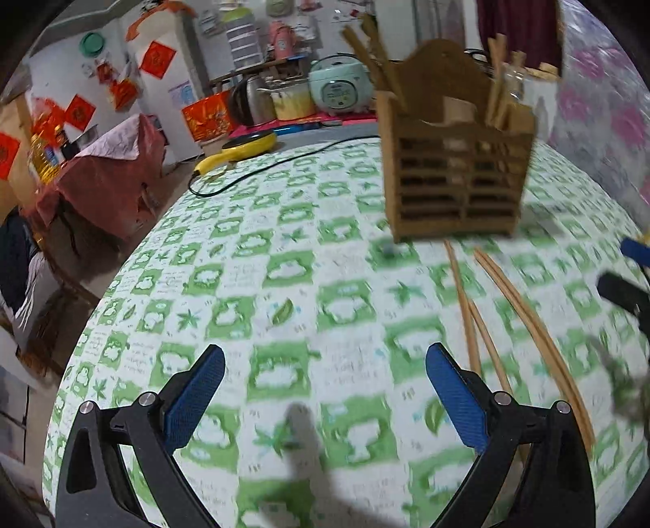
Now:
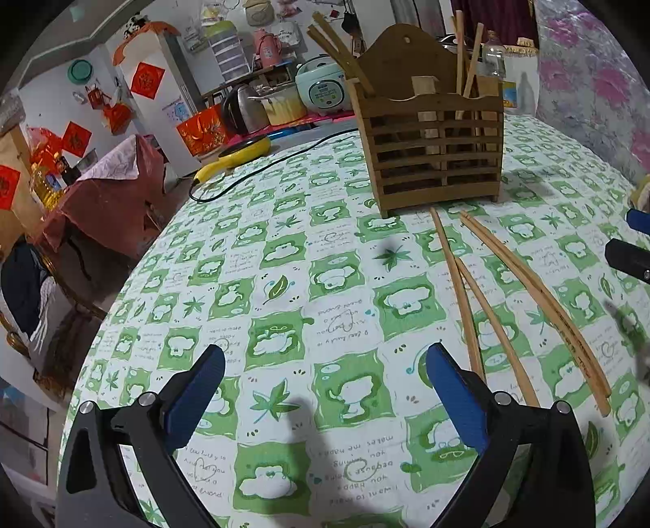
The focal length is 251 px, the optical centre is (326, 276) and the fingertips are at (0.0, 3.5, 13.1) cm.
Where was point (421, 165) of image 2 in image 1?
[442, 194]
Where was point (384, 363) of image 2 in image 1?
[392, 408]
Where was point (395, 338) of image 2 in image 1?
[404, 382]
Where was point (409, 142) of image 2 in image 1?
[434, 169]
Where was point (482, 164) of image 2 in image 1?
[502, 200]
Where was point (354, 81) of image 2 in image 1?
[388, 95]
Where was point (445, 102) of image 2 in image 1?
[479, 134]
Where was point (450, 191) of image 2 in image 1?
[467, 223]
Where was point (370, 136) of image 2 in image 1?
[397, 157]
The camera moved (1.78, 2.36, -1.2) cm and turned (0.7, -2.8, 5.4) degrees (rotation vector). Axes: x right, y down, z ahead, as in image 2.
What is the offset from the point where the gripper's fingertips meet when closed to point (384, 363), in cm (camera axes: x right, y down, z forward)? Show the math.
Same point in image 1: (392, 408)
Lens distortion: too large to triangulate
Estimated depth: about 13.8 cm
Right of the camera: about 3.4 cm
Down from the camera: about 5.1 cm
From the fingertips = (right, down, depth) - fingertips = (3.4, 5.1, 13.8) - (0.0, 3.5, 13.1) = (3.4, 1.6, 0.7) cm
Would closing now pinch that exact spot? maybe
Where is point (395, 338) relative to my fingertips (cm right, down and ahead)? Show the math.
Same point in image 1: (404, 382)
Lens distortion: too large to triangulate
Estimated depth: about 14.8 cm
Right of the camera: about 4.2 cm
Down from the camera: about 3.8 cm
From the fingertips = (right, down, depth) - fingertips = (4.2, 3.8, 14.8) - (0.0, 3.5, 13.1) = (4.2, 0.3, 1.7) cm
Would closing now pinch that exact spot? no
